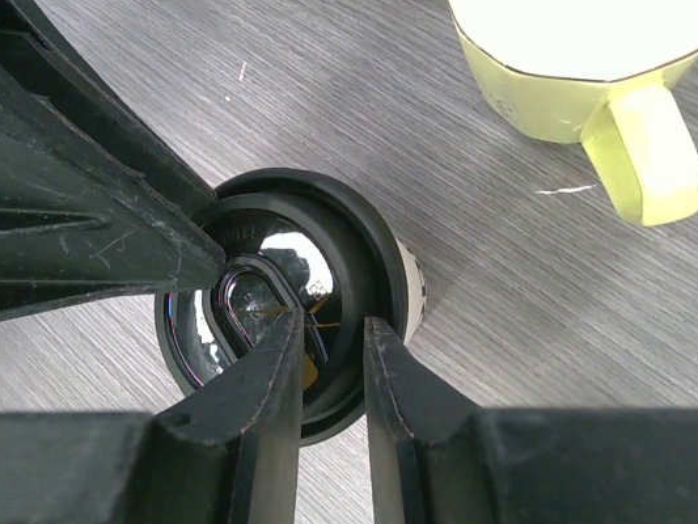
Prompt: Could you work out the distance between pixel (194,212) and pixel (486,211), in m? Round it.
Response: 0.14 metres

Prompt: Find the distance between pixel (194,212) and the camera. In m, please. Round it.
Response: 0.16 metres

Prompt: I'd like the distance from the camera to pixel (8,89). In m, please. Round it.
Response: 0.10 metres

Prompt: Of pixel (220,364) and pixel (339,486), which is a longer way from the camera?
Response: pixel (339,486)

